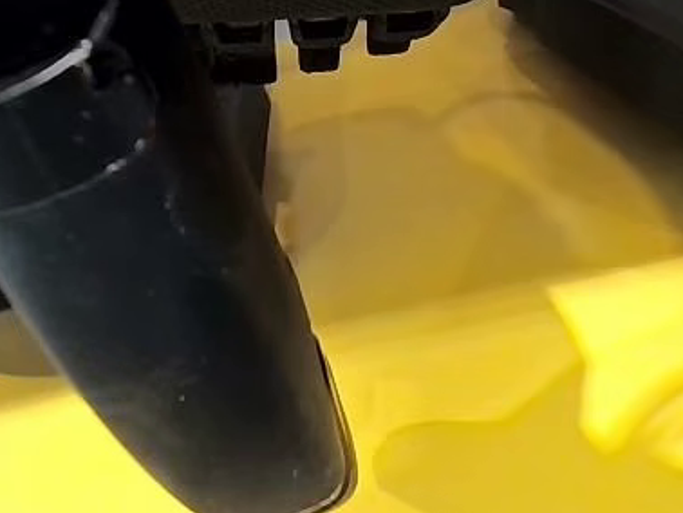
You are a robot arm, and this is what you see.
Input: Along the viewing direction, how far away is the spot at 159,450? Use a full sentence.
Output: From the viewpoint of this photo, the spot at 159,450 is 7.8 centimeters away.
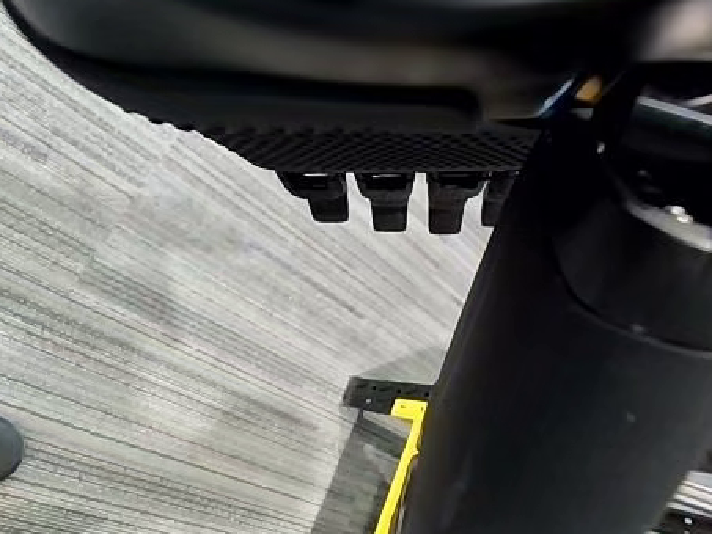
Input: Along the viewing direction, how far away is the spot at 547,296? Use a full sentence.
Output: From the viewpoint of this photo, the spot at 547,296 is 6.4 centimeters away.
